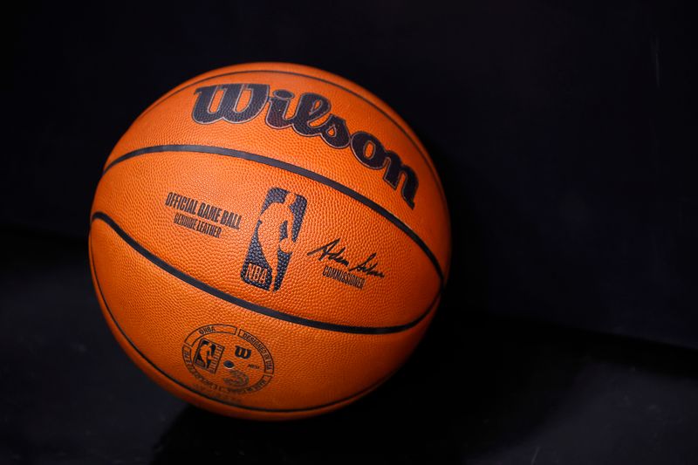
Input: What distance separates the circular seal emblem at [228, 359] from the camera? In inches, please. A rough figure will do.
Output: 27 in from the camera.
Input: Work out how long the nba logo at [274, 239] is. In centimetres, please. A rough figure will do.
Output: It's about 6 cm long.
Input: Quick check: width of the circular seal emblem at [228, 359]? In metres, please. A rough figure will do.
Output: Maybe 0.06 m.
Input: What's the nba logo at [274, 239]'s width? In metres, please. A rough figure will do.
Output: Somewhere near 0.03 m.
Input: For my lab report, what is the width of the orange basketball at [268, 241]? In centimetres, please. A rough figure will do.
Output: That'd be about 24 cm.
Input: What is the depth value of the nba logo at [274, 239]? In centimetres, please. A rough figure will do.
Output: 68 cm, roughly.
